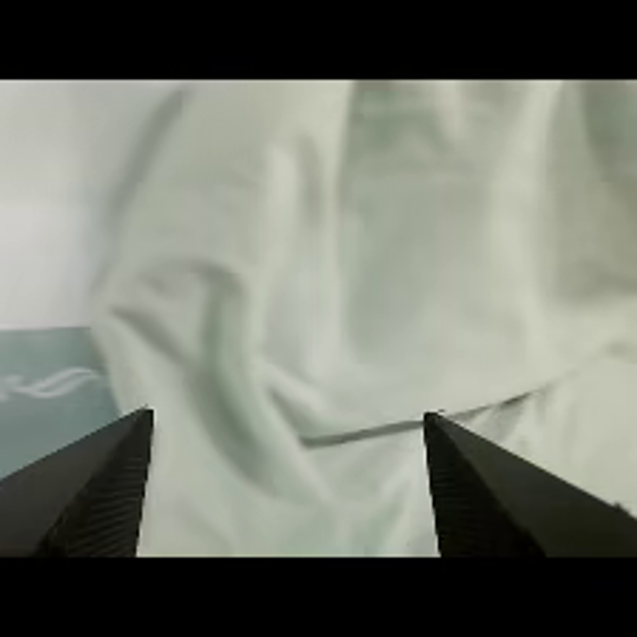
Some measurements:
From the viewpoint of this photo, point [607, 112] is 35.8 cm away.
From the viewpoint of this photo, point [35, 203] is 21.8 cm away.
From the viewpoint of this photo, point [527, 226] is 34.5 cm away.
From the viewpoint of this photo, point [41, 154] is 21.6 cm away.
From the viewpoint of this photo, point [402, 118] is 29.0 cm away.
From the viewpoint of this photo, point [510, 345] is 35.4 cm away.
